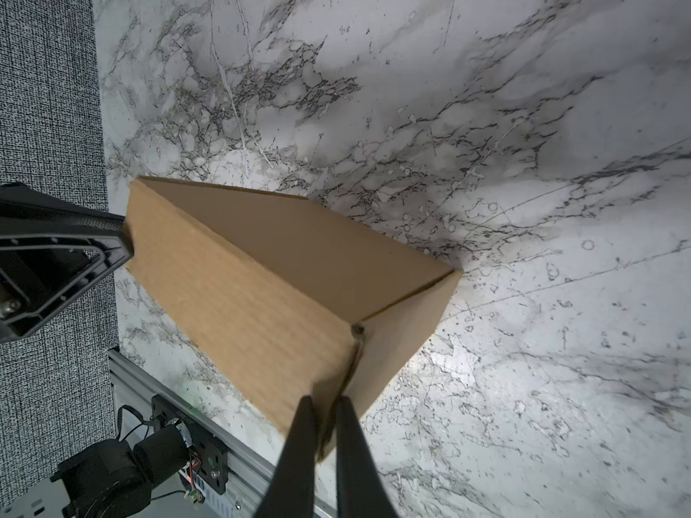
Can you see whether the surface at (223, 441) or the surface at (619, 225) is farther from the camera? the surface at (223, 441)
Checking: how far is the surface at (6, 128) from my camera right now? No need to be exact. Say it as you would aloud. forty-seven centimetres
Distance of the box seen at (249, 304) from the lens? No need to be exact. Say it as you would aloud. eleven centimetres
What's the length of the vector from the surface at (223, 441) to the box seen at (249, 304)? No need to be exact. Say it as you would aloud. thirty-eight centimetres
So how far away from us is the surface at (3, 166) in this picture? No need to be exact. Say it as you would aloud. forty-seven centimetres
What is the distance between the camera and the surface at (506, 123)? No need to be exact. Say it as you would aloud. nineteen centimetres
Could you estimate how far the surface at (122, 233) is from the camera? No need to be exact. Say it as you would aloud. fifteen centimetres
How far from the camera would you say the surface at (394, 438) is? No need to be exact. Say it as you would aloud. twenty-six centimetres
